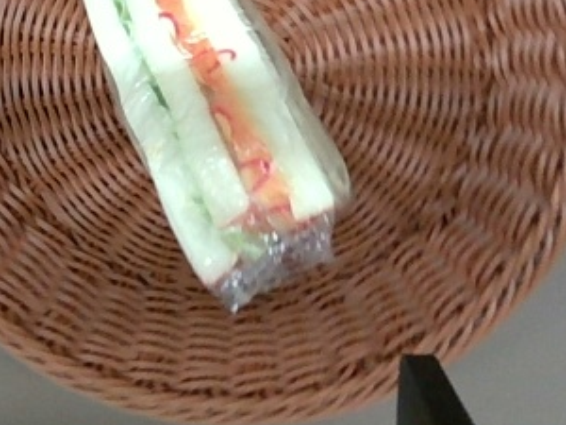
<question>Camera distance of the surface at [212, 99]?</question>
<answer>Approximately 225 mm</answer>
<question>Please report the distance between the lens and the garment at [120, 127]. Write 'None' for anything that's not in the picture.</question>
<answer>None</answer>
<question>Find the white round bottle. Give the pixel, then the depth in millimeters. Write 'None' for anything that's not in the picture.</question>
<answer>None</answer>
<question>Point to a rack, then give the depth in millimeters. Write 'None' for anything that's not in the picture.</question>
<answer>None</answer>
<question>Measured from the camera, is the surface at [233, 99] farther than the surface at [116, 333]? (yes/no)</question>
<answer>No</answer>
<question>Locate the sandwich and estimate the distance from the camera (millimeters). Write 'None' for anything that's not in the picture.</question>
<answer>[202, 102], 225 mm</answer>
